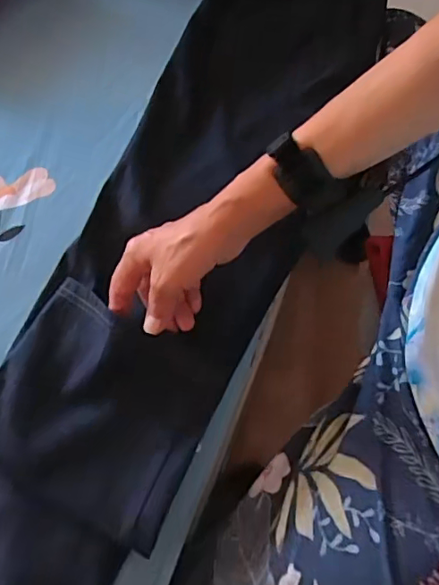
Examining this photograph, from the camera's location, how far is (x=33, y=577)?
1.574ft

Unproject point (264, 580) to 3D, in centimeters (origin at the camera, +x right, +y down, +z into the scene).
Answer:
(3.8, 21.6, 48.0)

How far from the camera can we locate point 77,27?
2.004 feet

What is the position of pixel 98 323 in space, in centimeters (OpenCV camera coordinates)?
(-10.9, 1.7, 49.4)

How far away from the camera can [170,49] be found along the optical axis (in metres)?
0.609

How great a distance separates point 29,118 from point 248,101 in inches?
10.55

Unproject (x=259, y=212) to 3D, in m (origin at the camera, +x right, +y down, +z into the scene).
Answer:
(0.031, -0.068, 0.385)

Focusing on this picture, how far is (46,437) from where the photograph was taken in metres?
0.491

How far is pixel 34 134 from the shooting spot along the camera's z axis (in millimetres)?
586

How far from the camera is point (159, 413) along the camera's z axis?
49.3 centimetres

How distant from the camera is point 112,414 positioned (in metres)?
0.489

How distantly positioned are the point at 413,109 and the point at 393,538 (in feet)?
1.085

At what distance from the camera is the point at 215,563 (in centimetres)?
52.2

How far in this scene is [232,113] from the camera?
530mm

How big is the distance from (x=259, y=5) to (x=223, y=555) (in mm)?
566
